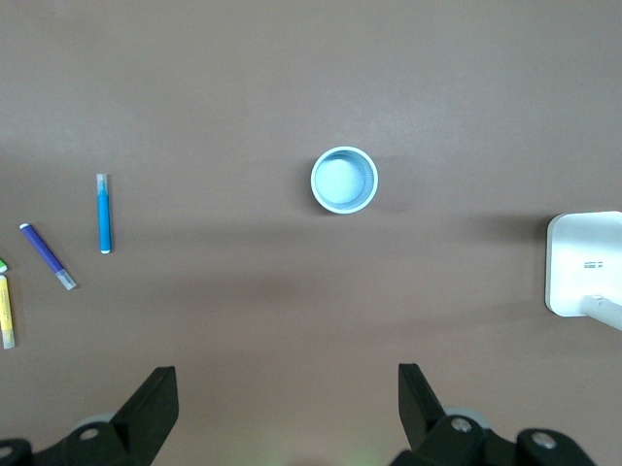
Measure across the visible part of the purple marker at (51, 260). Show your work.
True span ≈ 13.3 cm
Endpoints: (23, 223), (73, 288)
Span in the image = √((73 - 23)² + (288 - 223)²) = 82 px
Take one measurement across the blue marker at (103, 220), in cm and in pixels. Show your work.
True span ≈ 13.1 cm
Endpoints: (101, 174), (106, 253)
Span in the image = √((106 - 101)² + (253 - 174)²) = 79 px
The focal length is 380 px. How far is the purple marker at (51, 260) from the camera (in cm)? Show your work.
Depth = focal length × true span / span in the image = 380 × 13.3 / 82 = 61.6 cm
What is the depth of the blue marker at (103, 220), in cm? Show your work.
Depth = focal length × true span / span in the image = 380 × 13.1 / 79 = 63.0 cm
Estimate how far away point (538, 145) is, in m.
0.58
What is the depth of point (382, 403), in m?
0.66
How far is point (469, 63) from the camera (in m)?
0.56
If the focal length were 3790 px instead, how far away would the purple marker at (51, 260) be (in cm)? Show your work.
Depth = focal length × true span / span in the image = 3790 × 13.3 / 82 = 614.7 cm
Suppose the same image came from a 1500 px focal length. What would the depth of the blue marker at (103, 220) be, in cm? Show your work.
Depth = focal length × true span / span in the image = 1500 × 13.1 / 79 = 248.7 cm
